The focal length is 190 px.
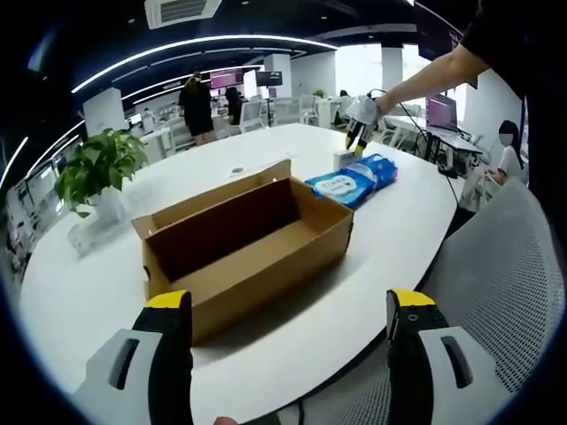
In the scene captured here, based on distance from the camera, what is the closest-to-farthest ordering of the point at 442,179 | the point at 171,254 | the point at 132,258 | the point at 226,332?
the point at 226,332
the point at 171,254
the point at 132,258
the point at 442,179

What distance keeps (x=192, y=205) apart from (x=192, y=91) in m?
2.634

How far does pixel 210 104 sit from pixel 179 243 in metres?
2.889

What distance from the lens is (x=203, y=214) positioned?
0.276 metres

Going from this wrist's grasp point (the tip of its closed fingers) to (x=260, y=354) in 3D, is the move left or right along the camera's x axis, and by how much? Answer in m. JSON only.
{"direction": "left", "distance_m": 0.033}

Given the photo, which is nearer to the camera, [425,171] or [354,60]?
[425,171]

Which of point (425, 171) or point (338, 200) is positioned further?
point (425, 171)

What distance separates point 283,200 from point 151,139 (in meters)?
3.053

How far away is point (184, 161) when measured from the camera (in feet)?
2.597

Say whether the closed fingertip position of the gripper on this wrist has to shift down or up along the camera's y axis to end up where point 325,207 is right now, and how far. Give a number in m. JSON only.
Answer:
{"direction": "up", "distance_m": 0.056}

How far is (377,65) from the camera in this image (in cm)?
351.4

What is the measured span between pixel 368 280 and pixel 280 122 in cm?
329.1

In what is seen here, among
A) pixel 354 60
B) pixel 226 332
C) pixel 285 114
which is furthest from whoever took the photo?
pixel 354 60

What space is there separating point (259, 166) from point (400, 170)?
0.505 metres

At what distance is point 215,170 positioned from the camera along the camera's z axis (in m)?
0.643

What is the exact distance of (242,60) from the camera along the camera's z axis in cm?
493.1

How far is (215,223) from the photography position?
0.295 metres

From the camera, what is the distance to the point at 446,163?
156.4cm

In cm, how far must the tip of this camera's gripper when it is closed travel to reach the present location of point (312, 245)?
9.9

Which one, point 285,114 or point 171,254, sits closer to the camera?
point 171,254

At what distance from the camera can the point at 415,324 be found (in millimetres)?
62

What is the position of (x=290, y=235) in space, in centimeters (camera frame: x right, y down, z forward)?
(0.0, 4.5, 34.9)

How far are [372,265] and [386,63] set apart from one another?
219.77 inches

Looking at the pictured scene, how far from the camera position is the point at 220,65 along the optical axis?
463.8 centimetres

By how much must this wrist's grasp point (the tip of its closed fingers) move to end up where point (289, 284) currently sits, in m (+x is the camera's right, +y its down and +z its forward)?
(0.001, 0.046, 0.107)

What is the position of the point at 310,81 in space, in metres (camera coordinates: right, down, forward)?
(0.710, -4.521, 5.368)

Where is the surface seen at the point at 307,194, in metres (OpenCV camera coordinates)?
(0.031, -0.029, 0.326)
